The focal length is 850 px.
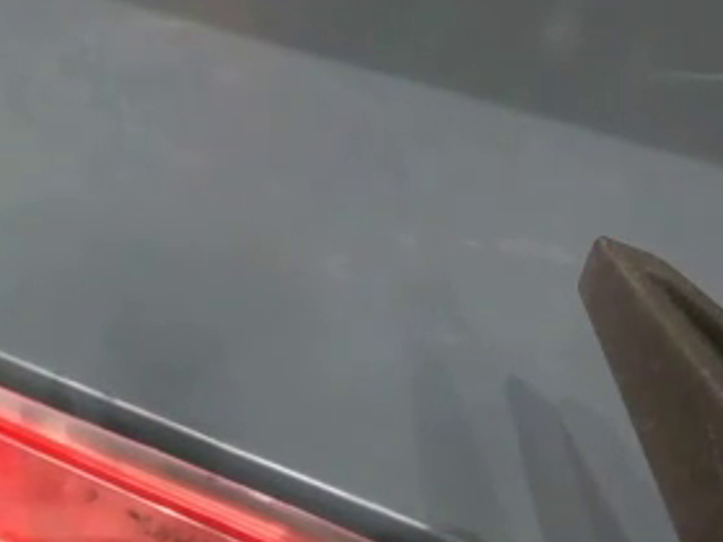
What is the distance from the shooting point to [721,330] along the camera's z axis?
0.107 m

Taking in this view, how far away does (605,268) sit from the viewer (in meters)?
0.125

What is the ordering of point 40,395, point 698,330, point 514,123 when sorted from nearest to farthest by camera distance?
point 698,330, point 40,395, point 514,123

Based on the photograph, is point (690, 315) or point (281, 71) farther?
point (281, 71)

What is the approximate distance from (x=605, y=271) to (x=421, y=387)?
0.325 feet

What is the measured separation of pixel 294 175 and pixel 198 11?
0.083 meters

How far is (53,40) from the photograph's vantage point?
0.895ft

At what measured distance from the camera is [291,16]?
11.71 inches

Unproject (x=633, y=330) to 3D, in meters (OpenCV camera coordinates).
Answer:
(0.034, 0.008, 0.116)

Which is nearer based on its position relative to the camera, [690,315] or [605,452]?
[690,315]

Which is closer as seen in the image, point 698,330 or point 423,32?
point 698,330

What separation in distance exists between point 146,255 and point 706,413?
160mm

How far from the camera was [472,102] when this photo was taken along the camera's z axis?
0.281 metres

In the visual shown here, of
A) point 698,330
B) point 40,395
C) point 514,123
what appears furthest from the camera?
point 514,123

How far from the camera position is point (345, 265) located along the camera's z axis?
9.33 inches

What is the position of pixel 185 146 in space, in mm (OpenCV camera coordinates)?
(-54, -38, 253)

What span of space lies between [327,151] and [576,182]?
0.240ft

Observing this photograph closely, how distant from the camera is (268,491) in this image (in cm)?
19.6

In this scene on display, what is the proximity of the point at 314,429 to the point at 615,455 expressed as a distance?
2.78 inches

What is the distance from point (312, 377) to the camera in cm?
21.4

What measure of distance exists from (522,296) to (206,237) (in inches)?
3.43

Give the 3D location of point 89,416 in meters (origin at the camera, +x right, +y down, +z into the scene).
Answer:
(-0.067, 0.036, 0.200)

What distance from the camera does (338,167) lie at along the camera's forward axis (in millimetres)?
257
